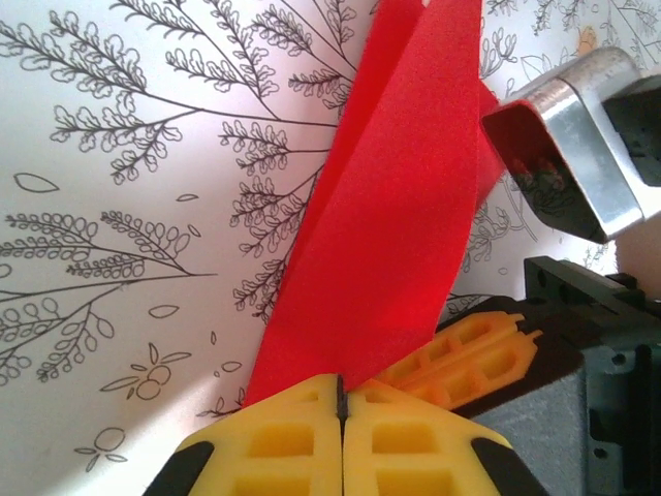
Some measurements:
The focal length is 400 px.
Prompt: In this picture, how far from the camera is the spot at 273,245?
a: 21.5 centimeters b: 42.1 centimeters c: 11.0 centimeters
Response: c

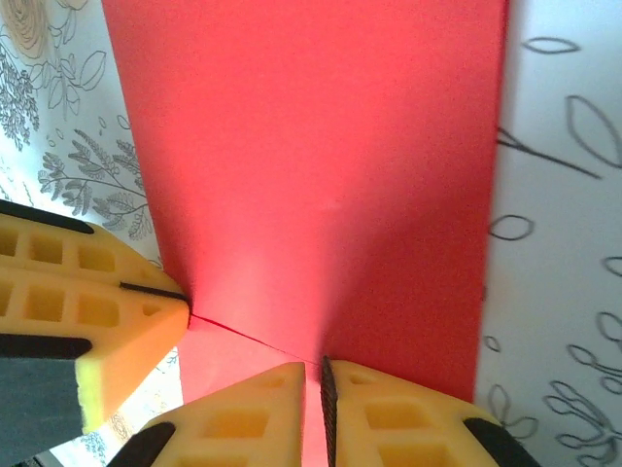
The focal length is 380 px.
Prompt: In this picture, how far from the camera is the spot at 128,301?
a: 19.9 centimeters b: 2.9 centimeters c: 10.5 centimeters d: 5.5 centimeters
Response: c

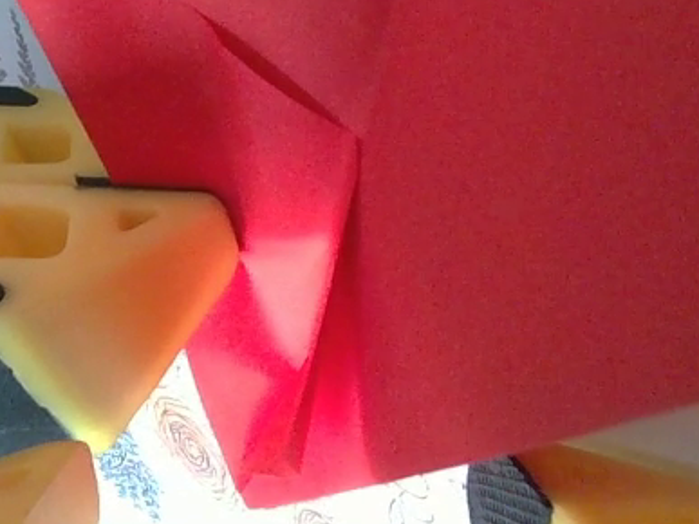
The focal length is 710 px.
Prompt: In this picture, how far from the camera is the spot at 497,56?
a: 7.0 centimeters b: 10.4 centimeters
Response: a

